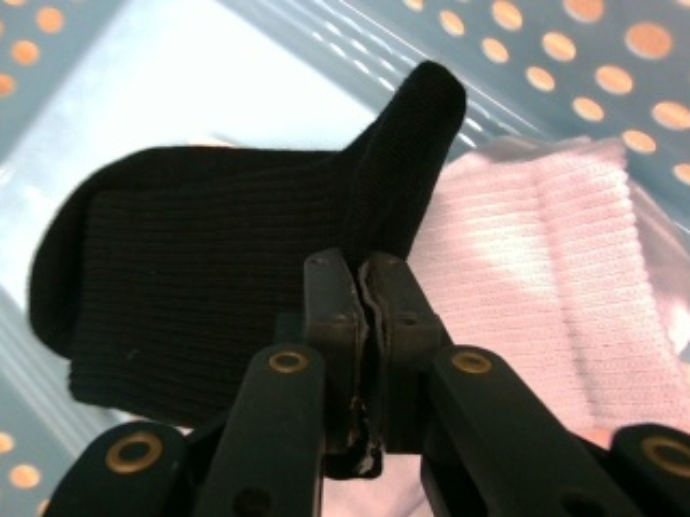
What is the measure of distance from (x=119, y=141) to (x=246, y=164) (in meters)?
0.067

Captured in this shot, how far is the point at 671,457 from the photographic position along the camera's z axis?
5.8 cm

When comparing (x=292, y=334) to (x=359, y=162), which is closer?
(x=292, y=334)

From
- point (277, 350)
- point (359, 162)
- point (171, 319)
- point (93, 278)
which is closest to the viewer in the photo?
point (277, 350)

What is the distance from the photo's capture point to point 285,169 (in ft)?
0.428

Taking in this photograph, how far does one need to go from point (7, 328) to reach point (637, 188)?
218mm

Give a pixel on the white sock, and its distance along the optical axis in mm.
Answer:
[542,268], 122 mm

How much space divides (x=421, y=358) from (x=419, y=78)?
0.198 ft

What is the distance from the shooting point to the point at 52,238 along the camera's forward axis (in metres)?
0.153

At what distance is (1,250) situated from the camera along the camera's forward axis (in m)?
0.176

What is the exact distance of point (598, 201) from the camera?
11.7 cm

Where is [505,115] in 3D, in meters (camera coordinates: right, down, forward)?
(0.050, -0.045, 0.149)

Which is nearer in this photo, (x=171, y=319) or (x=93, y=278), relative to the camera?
(x=171, y=319)

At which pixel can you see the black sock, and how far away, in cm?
(177, 259), 13.8 cm

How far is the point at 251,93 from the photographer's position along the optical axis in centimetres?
16.6

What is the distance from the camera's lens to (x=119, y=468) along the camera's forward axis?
0.171ft

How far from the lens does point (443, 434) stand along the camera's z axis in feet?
0.239

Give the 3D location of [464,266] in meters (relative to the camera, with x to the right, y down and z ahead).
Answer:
(0.031, 0.002, 0.127)

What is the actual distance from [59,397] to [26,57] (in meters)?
0.125
